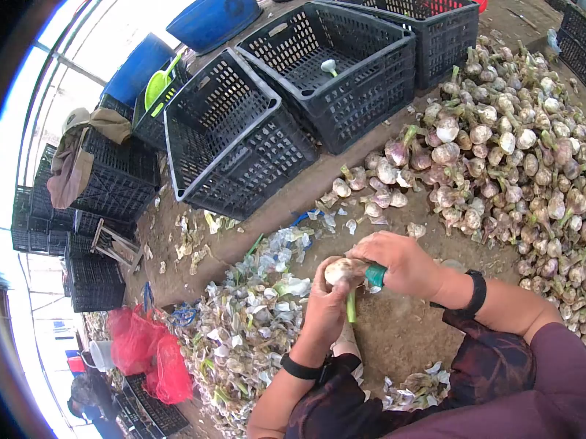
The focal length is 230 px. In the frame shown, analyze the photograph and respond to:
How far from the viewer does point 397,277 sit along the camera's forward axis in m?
0.237

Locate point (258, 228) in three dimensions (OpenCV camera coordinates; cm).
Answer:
(-10.0, 2.7, 65.1)

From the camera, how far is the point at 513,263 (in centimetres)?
40.3

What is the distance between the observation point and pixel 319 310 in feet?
0.991

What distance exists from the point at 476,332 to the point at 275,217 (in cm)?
54.5

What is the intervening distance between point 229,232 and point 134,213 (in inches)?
25.27

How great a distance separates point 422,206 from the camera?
0.558 metres

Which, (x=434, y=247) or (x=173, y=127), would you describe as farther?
(x=173, y=127)

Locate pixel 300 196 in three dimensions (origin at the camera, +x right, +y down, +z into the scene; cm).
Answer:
(2.1, -6.4, 61.6)

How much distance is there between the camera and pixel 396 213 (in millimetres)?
586

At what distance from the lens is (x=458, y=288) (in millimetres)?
215

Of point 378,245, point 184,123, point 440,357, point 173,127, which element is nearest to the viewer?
point 378,245

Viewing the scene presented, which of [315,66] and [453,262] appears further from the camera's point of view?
[315,66]

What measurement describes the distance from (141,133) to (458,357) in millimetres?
1183

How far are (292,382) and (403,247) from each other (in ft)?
0.807

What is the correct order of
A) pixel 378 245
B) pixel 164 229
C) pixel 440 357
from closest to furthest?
pixel 378 245 → pixel 440 357 → pixel 164 229

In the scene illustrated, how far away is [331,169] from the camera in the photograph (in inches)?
23.07

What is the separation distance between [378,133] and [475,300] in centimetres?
49.4

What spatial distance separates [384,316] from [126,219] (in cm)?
117.5

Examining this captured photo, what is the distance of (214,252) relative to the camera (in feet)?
2.185

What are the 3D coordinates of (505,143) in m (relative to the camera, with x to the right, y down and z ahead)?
(0.464, -0.180, 0.312)

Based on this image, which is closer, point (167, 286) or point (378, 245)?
point (378, 245)

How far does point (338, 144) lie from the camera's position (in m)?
0.517
